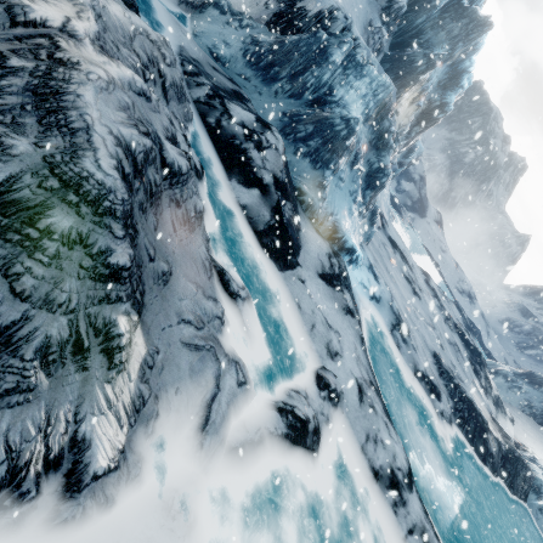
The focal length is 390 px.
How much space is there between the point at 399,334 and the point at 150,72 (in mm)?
14501

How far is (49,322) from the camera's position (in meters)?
3.79

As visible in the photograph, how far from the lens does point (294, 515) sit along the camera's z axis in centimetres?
711

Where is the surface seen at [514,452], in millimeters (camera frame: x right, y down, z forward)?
(13604, 9957, 23535)

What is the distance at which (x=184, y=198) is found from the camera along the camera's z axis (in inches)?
263

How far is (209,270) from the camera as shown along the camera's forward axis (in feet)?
24.3

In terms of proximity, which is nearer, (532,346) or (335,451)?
(335,451)

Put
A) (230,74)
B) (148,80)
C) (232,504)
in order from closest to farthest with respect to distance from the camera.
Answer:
(232,504)
(148,80)
(230,74)

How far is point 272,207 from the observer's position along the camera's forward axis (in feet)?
35.5

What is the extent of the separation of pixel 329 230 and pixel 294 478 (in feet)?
31.4

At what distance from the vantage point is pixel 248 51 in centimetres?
1498

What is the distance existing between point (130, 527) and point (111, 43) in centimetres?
696

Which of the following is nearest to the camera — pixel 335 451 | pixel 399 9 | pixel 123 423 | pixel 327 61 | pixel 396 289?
pixel 123 423

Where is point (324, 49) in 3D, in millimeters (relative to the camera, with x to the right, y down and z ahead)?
(2258, -9456, 15531)

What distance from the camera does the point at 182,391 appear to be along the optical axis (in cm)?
578

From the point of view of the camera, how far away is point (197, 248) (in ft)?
23.5

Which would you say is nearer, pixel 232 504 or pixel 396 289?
pixel 232 504

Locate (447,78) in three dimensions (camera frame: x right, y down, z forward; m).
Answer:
(15.00, -16.57, 31.79)

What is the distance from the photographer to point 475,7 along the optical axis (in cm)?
2836

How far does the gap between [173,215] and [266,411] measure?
12.7 ft

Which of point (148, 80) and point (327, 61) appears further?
point (327, 61)

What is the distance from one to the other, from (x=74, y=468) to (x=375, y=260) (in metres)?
18.7

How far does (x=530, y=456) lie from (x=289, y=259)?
92.4 ft
